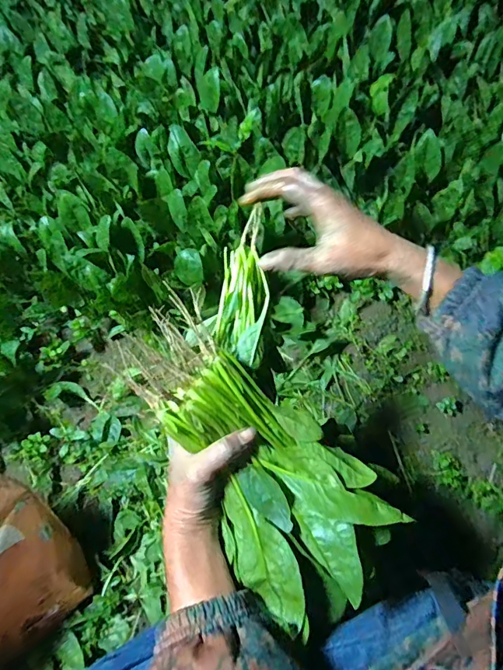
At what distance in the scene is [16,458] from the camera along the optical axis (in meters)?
0.786

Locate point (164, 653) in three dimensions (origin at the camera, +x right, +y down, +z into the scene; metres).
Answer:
(-0.063, 0.231, 0.343)

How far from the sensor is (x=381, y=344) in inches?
34.08

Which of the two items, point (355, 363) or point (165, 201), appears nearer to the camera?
point (165, 201)

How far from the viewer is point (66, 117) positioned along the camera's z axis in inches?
36.39

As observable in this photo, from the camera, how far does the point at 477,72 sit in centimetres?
88.4

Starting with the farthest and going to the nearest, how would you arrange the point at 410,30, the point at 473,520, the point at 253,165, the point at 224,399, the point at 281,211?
the point at 410,30, the point at 253,165, the point at 473,520, the point at 281,211, the point at 224,399

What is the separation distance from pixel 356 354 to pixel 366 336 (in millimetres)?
55

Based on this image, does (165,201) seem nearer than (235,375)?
No

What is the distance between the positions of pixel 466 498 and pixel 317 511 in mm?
485

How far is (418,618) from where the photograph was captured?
42.5 cm

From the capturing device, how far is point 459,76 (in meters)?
0.916

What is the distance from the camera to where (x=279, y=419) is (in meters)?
0.413

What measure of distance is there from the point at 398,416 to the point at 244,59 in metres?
0.804

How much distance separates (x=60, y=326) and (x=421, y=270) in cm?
76.2

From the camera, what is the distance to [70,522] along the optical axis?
0.756 meters

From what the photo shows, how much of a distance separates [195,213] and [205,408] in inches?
16.01

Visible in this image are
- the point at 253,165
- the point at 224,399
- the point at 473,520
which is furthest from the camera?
the point at 253,165

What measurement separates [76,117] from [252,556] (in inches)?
35.22

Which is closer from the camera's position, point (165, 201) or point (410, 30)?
point (165, 201)

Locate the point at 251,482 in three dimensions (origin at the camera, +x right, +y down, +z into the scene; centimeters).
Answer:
(0.0, 12.7, 40.1)

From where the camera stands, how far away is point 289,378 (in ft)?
2.710

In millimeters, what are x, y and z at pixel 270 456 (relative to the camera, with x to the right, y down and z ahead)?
(17, 108, 409)
